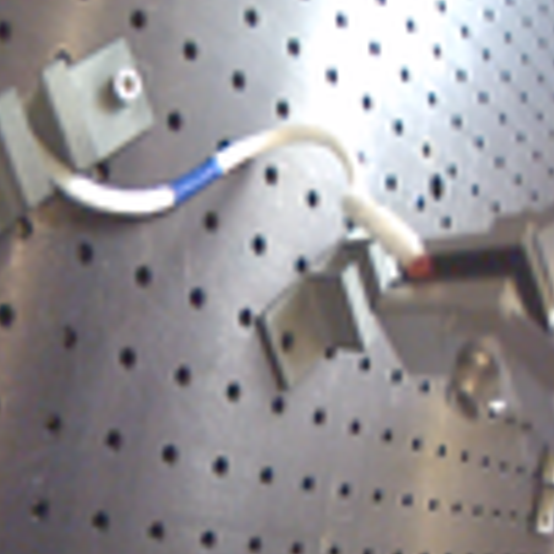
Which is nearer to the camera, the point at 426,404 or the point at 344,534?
the point at 344,534

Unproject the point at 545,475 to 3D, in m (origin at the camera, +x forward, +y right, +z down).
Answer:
(0.387, 0.202, 0.111)

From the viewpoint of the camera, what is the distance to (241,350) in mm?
241

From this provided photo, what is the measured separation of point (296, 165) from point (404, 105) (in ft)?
0.27

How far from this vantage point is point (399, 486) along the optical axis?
0.978 feet

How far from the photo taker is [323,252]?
0.877ft

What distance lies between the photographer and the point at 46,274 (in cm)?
19.3

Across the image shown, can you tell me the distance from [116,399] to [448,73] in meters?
0.24

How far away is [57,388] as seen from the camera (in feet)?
0.64

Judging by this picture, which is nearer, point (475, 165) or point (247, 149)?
point (247, 149)

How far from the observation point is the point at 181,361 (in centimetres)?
22.4

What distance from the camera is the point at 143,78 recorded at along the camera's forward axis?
21.5cm

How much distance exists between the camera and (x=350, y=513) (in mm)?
277

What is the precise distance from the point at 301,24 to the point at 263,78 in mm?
32

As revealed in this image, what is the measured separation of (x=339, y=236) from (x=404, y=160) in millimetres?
58

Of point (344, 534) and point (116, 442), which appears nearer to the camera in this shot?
point (116, 442)

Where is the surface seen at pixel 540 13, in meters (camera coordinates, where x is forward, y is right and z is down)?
(0.403, 0.208, -0.159)

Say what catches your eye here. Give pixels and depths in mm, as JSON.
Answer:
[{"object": "fixture", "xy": [328, 317], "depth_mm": 257}]
